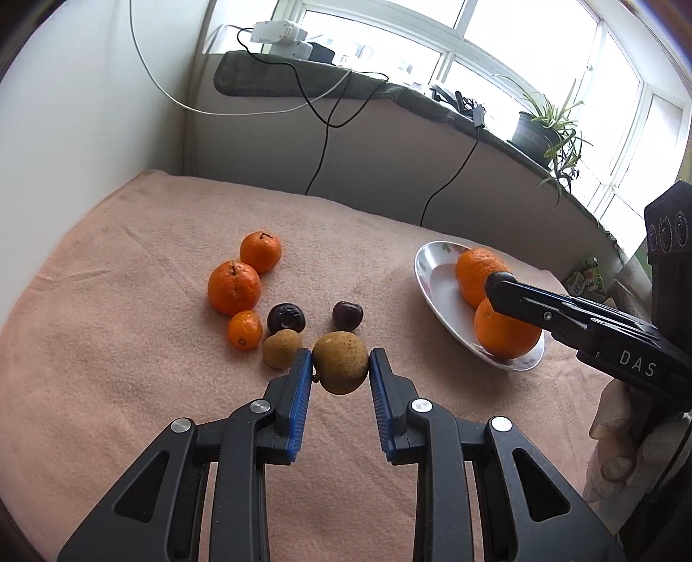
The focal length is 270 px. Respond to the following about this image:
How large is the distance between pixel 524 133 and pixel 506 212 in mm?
231

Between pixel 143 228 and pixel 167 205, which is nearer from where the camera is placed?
pixel 143 228

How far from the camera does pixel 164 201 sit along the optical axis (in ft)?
0.837

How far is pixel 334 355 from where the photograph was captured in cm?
11.1

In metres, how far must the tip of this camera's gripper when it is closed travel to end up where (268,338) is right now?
0.057

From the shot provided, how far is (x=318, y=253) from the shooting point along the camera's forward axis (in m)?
0.266

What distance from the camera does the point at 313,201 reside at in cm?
33.7

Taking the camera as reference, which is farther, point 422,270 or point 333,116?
point 333,116

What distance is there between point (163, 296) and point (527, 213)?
2.384 feet

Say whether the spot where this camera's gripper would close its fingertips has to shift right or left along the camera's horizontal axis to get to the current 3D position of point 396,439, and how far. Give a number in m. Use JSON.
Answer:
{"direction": "right", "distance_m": 0.017}

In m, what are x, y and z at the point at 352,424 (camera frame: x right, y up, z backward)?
(0.007, -0.087, -0.153)

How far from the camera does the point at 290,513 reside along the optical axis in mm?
102

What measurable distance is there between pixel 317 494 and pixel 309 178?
1.525 feet

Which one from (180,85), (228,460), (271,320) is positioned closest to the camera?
(228,460)

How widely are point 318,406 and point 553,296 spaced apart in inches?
6.08

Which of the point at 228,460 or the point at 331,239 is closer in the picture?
the point at 228,460

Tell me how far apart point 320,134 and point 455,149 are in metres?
0.255

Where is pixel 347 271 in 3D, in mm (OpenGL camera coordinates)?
(6, 16, -262)

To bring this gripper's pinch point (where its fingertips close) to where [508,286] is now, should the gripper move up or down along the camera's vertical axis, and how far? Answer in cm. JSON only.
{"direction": "up", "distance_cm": 3.5}

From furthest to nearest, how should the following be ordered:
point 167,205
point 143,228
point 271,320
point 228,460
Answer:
point 167,205, point 143,228, point 271,320, point 228,460

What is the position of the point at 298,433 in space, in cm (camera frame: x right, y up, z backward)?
(-1.4, -4.6, -7.5)

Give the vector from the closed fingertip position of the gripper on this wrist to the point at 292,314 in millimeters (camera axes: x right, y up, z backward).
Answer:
(-33, 16, -51)

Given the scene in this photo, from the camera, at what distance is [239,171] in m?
0.441

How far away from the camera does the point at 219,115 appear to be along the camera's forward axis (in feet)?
1.192

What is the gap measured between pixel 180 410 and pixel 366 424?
117 millimetres

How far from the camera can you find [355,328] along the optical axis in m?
0.214

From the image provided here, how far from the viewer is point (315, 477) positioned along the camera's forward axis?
4.82 inches
